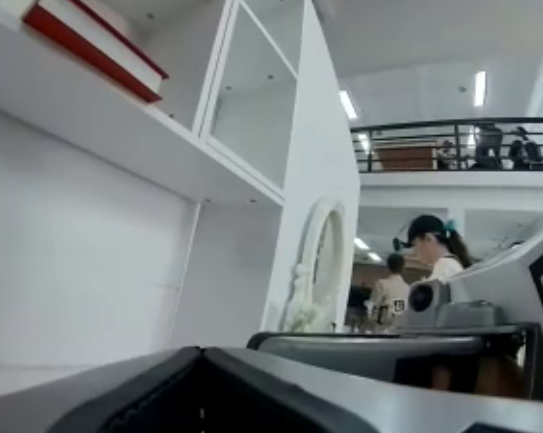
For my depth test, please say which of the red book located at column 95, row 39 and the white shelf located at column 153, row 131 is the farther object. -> The white shelf
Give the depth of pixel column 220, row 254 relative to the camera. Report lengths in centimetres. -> 68.3 centimetres
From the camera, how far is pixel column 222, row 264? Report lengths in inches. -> 26.7 inches
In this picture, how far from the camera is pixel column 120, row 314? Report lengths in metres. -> 0.538 metres
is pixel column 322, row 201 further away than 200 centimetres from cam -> No
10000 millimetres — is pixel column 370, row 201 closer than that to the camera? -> Yes
